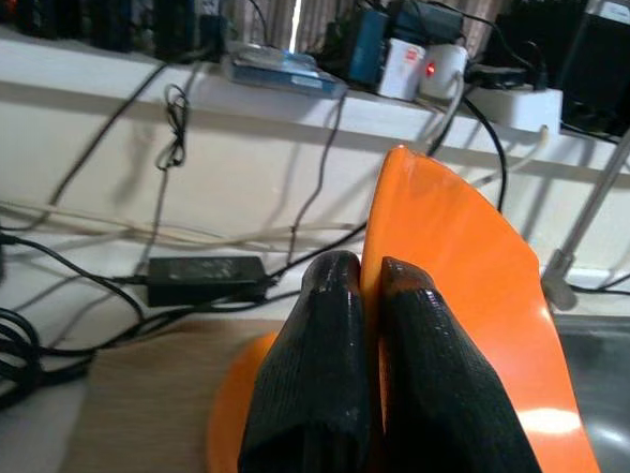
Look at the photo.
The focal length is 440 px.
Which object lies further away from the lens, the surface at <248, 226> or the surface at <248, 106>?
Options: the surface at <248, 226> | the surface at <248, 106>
the surface at <248, 226>
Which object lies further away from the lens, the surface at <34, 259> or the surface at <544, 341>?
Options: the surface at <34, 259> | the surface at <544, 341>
the surface at <34, 259>
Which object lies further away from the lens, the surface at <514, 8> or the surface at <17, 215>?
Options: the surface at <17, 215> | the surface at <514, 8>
the surface at <514, 8>
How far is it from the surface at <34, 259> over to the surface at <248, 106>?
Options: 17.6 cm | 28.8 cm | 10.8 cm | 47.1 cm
28.8 cm
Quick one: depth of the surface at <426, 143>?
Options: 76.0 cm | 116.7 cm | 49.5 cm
49.5 cm
